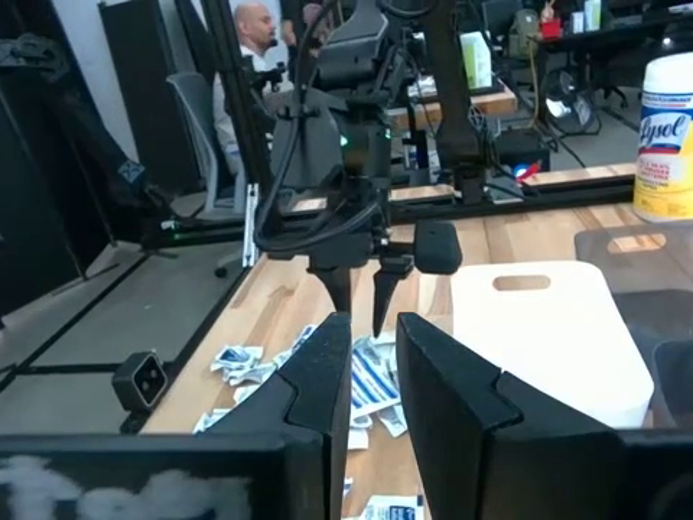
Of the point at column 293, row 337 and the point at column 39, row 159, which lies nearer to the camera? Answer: The point at column 293, row 337
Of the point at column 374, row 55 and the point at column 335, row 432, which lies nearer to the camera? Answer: The point at column 335, row 432
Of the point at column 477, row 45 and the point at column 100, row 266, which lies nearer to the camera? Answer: The point at column 477, row 45
